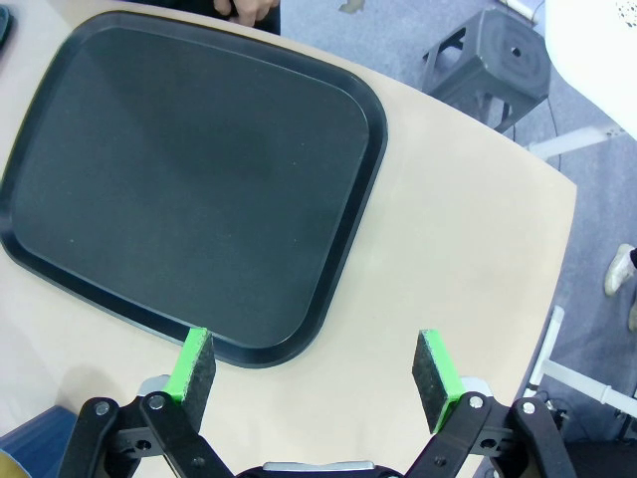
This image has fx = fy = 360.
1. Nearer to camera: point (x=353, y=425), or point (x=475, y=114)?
Point (x=353, y=425)
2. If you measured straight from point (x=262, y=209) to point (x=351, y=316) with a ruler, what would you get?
Approximately 12.2 centimeters
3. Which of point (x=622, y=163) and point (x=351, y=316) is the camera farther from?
Point (x=622, y=163)
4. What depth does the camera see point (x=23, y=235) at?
Approximately 27.1 centimeters
